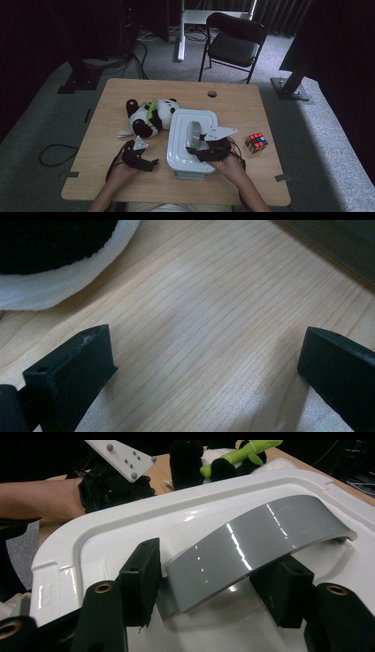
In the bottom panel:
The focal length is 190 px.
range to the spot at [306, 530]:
0.076 meters
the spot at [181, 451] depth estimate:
0.254 meters
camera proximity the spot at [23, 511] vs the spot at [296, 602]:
The spot at [296, 602]
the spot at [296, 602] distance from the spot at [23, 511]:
0.341 meters
